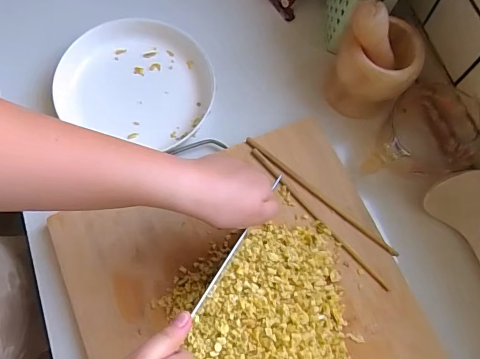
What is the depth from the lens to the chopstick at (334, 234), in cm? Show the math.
Edges: (252, 149), (389, 291)
Real size across the line of sight ≈ 24.2 cm
Apparent size = √((389 - 252)² + (291 - 149)²) = 197 px
Focal length ≈ 390 px
Depth = focal length · real size / apparent size = 390 · 24.2 / 197 = 47.9 cm
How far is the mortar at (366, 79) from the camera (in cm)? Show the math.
Edges: (389, 16), (389, 106)
Real size across the line of sight ≈ 11.9 cm
Apparent size = 106 - 16 = 90 px
Depth = focal length · real size / apparent size = 390 · 11.9 / 90 = 51.6 cm
